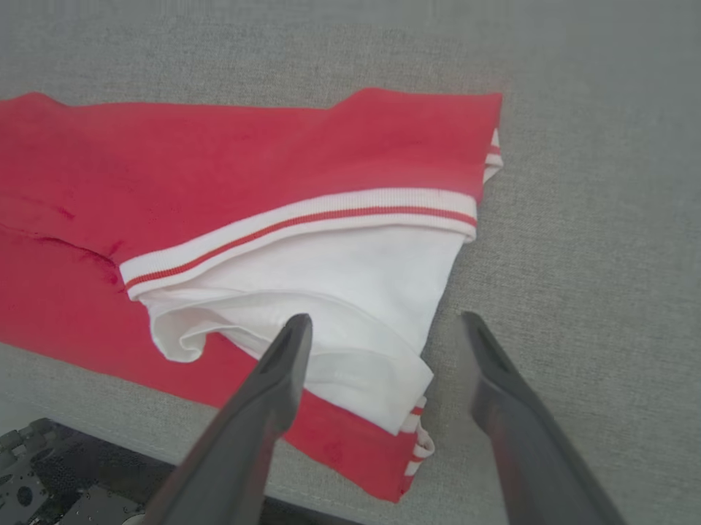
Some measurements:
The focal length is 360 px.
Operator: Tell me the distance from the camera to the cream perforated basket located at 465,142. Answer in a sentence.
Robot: I don't see any cream perforated basket in this image.
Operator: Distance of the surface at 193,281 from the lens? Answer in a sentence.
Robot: The estimated depth of the surface at 193,281 from the camera is 15.7cm.
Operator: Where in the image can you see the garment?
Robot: 204,160
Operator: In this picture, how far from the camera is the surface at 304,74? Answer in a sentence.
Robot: The surface at 304,74 has a depth from the camera of 18.1cm.
